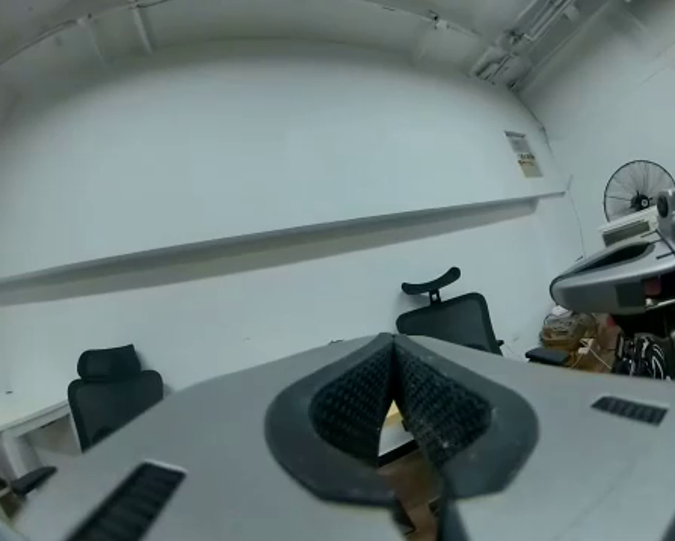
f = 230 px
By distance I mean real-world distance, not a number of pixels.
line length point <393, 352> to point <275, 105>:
152 cm
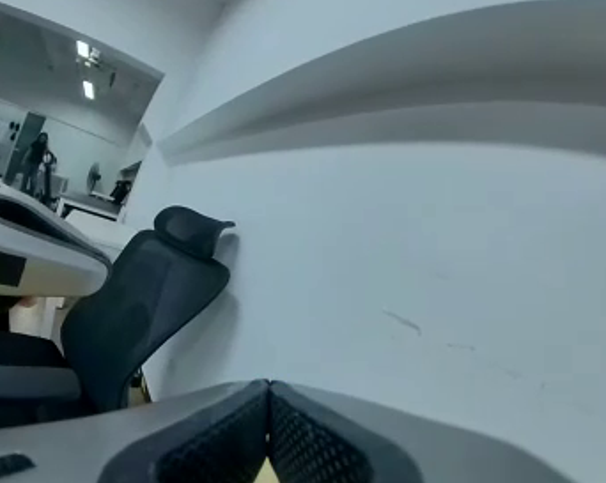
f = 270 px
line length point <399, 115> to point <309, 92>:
28 cm
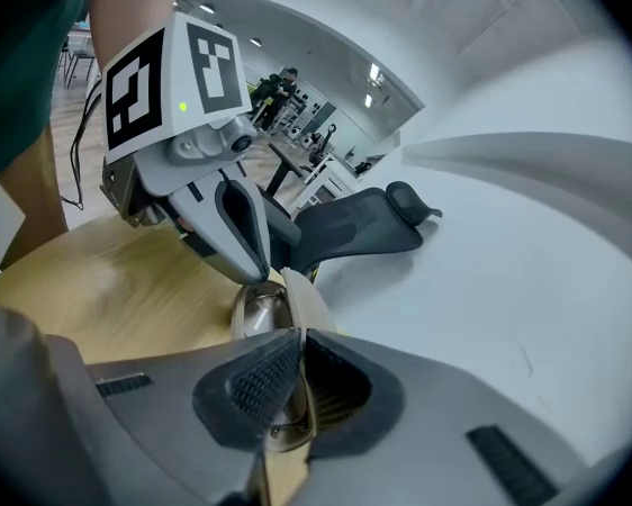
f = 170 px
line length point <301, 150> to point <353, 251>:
483 cm
